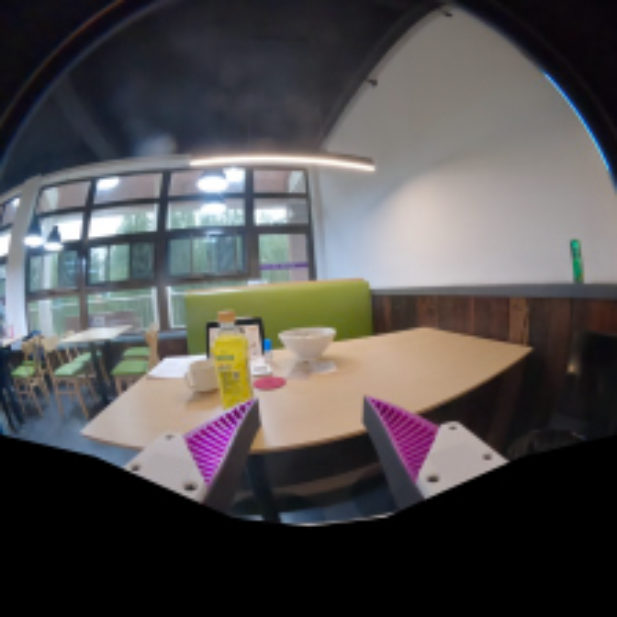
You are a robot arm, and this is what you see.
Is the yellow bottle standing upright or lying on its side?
Standing upright
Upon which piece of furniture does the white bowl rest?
The white bowl rests on the wooden table in the foreground.
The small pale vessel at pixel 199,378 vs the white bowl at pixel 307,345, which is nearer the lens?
The small pale vessel is nearer the lens.
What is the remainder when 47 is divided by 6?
Five
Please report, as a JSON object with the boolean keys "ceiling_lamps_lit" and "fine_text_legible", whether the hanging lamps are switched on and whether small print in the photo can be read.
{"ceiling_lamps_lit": true, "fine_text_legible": false}
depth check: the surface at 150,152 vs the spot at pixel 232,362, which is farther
That would be the surface at 150,152.
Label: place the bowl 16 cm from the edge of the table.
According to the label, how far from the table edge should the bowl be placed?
The label states that the bowl should be placed 16 cm from the table edge.
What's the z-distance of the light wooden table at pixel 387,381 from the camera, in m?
0.58 metres, roughly.
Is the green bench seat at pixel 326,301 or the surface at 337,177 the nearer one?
The green bench seat at pixel 326,301 is closest.
